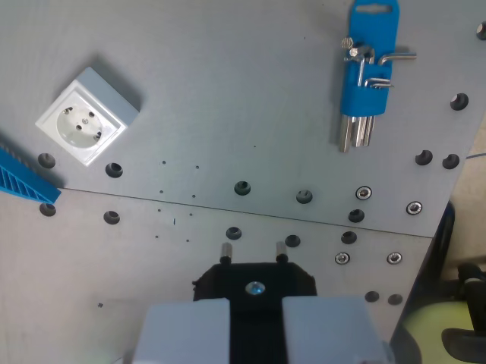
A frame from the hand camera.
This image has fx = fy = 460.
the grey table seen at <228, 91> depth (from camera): 459 millimeters.
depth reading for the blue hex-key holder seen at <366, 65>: 428 millimeters.
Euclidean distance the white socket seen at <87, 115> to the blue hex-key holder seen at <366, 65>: 260 millimeters.
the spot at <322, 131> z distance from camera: 478 millimeters.
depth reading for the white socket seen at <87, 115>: 436 millimeters.
